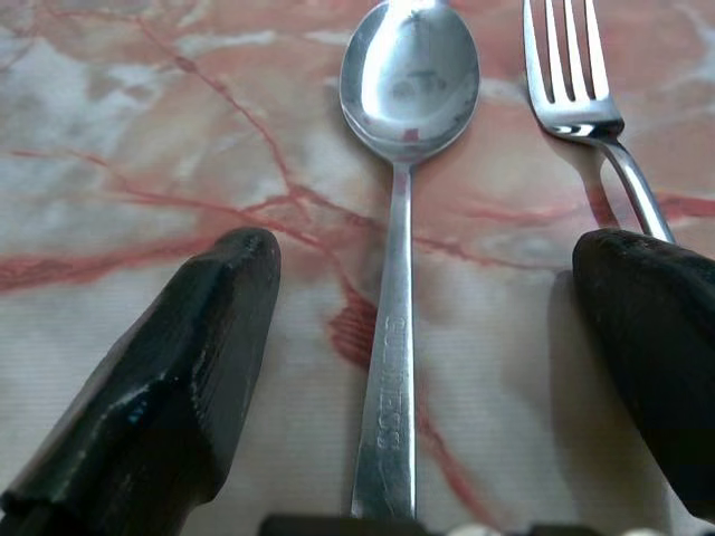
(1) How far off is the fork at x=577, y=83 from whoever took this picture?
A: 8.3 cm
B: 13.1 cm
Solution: B
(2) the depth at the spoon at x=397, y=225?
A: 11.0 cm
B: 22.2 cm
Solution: A
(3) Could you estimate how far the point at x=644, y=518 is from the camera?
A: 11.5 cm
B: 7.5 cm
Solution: B
